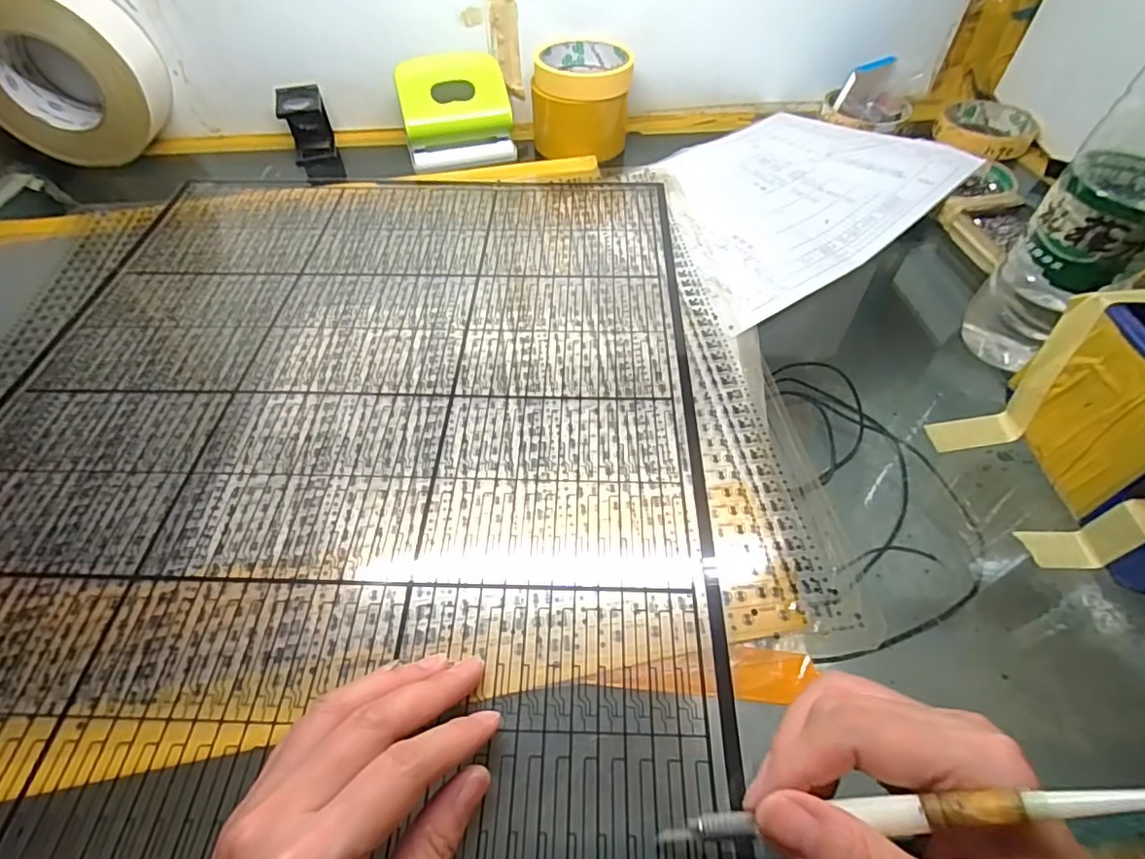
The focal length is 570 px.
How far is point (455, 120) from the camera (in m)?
0.498
